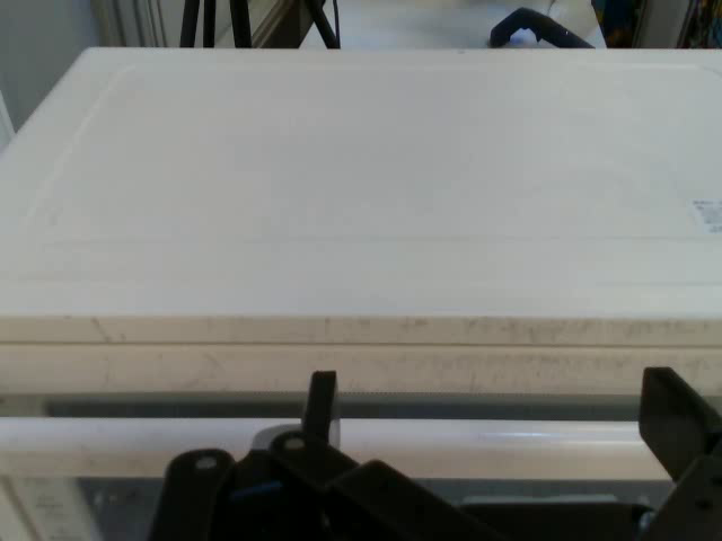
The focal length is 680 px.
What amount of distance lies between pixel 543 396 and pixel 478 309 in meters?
0.058

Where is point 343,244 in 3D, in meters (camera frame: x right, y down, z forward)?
(-0.009, -0.013, 0.347)

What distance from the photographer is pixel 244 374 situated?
1.051 ft

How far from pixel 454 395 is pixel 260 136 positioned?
21.2 centimetres

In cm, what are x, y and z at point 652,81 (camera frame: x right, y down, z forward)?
(21.2, -13.8, 50.3)

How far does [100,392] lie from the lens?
1.067ft

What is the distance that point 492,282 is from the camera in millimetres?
323

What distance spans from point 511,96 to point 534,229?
0.544ft

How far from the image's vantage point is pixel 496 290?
31.8 centimetres

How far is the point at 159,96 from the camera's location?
1.578 feet

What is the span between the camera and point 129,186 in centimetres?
38.6

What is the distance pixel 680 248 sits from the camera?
1.119 ft

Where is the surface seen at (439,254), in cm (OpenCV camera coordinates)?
(3.9, -0.8, 34.0)

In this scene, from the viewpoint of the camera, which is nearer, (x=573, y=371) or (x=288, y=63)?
(x=573, y=371)

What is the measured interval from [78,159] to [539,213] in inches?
10.61

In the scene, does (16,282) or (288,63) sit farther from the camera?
(288,63)

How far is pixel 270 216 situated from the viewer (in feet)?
1.198

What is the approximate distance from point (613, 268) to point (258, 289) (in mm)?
169

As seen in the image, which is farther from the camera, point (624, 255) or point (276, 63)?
point (276, 63)

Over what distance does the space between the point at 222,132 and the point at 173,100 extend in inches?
2.39

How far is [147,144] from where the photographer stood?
425mm
